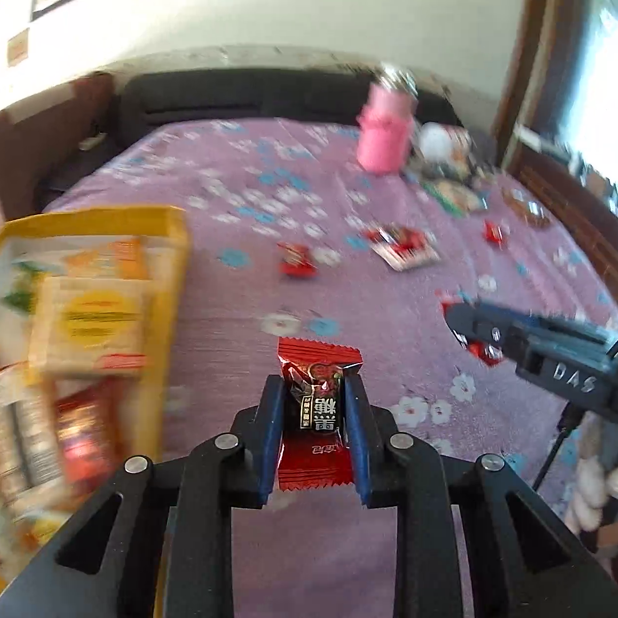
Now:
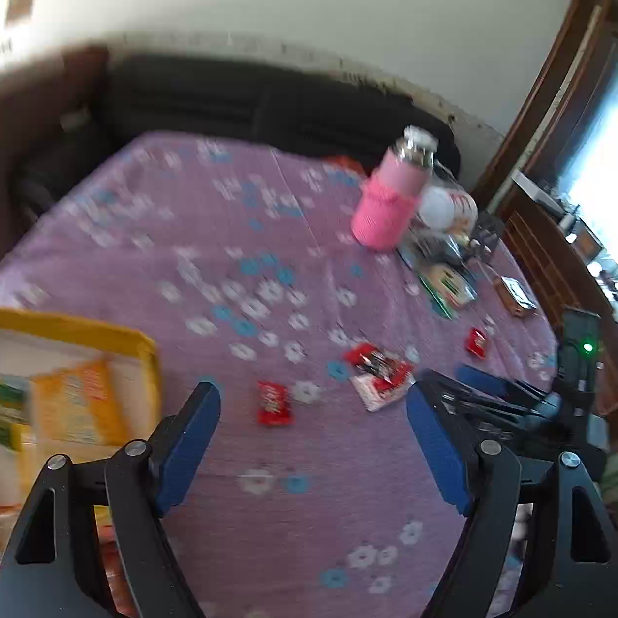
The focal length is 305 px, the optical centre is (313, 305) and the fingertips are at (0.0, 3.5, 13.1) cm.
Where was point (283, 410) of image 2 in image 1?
[306, 263]
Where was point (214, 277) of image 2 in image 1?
[235, 187]
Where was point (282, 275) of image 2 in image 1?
[297, 183]
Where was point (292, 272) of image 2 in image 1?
[305, 182]
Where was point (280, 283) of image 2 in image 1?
[295, 188]
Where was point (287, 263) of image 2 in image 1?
[301, 175]
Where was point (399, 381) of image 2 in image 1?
[420, 247]
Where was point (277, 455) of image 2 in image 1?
[303, 303]
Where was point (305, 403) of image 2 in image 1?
[327, 264]
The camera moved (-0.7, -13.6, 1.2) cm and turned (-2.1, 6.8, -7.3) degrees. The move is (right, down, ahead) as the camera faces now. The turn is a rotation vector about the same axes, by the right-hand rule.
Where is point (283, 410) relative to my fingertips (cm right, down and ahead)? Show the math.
In image 1: (306, 263)
Lens distortion: small
Without the rotation = (306, 263) rotated by (2.1, -6.8, 7.3) degrees = (276, 248)
Disparity in y = 248 - 410 = -162 px
Pixels from centre = 248 - 305 = -57 px
Depth = (focal length · move down - pixels from centre · move ahead) / disparity = (305 · (-13.6) - (-57) · 1.2) / (-162) = (-4148 - (-68.4)) / (-162) = -4079.6 / (-162) = 25.2 cm
Right of the camera ≈ -2.6 cm
Down from the camera ≈ 9.0 cm
From the fingertips = (right, down, depth) - fingertips = (-2.6, 9.0, 25.2) - (0.0, 3.5, 13.1) = (-2.6, 5.5, 12.1) cm
Would closing now pinch that exact spot? no
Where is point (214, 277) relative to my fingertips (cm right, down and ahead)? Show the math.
In image 1: (235, 187)
Lens distortion: too large to triangulate
Depth ≈ 30.7 cm
Right of the camera ≈ -10.3 cm
Down from the camera ≈ -2.9 cm
From the fingertips = (right, down, depth) - fingertips = (-10.3, -2.9, 30.7) - (0.0, 3.5, 13.1) = (-10.3, -6.4, 17.6) cm
Would closing now pinch that exact spot? no
